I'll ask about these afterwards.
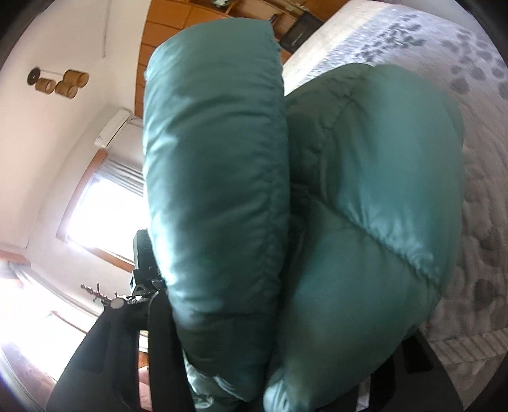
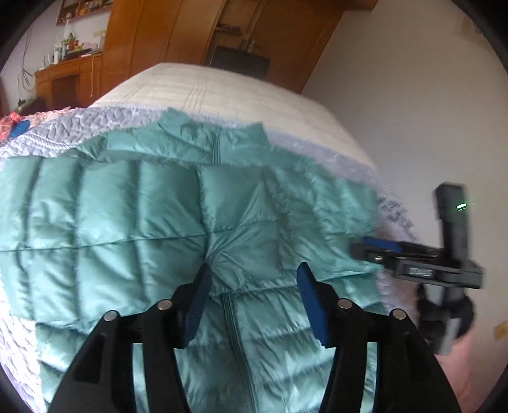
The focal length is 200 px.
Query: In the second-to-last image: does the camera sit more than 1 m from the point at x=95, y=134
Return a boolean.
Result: true
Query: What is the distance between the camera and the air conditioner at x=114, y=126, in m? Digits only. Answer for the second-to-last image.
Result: 2.49
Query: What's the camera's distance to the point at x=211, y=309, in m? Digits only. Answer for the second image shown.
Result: 0.14
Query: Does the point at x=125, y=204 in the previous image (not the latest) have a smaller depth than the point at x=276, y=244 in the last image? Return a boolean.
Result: false
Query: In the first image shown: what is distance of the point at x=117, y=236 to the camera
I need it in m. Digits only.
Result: 2.47
